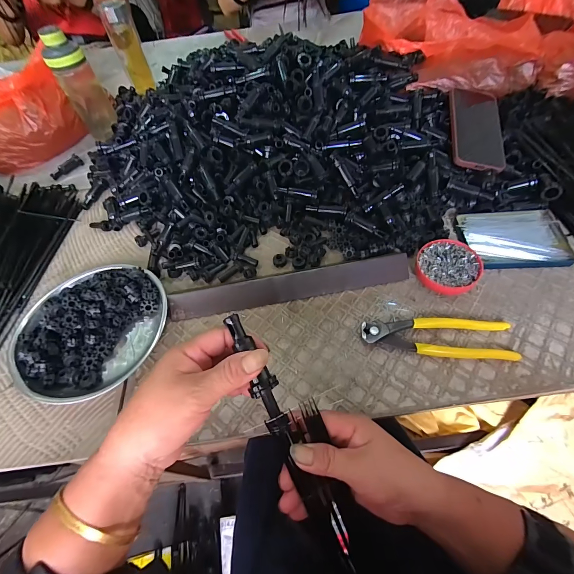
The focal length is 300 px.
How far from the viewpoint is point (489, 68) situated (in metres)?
0.528

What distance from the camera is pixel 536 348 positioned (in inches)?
13.42

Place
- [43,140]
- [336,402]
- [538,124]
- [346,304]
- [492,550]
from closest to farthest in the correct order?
[492,550] < [336,402] < [346,304] < [538,124] < [43,140]

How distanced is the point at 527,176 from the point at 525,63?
24.2cm

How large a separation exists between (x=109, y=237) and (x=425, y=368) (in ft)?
1.679

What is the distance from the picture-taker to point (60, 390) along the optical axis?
0.349 m

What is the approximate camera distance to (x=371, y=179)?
49.8 cm

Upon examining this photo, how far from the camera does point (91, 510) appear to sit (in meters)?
0.189

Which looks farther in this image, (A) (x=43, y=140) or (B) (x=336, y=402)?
(A) (x=43, y=140)

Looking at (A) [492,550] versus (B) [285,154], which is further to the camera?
(B) [285,154]

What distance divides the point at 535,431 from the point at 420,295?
2.416ft

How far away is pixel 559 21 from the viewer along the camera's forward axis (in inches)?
26.20

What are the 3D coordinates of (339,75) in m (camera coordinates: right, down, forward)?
(0.094, -0.384, 0.551)

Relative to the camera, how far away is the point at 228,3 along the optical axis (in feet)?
3.978

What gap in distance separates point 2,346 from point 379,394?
1.585 feet

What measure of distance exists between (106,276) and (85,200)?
0.775 ft

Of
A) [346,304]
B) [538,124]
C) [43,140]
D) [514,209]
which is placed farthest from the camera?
[43,140]

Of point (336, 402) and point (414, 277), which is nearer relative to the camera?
point (336, 402)

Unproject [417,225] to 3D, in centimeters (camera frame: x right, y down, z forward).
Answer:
(18.8, -8.9, 43.7)

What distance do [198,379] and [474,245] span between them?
1.338 feet

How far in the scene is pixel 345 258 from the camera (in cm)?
43.4

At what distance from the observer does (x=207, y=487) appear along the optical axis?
94.7 centimetres

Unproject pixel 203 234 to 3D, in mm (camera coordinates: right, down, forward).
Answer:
(-123, -78, 450)
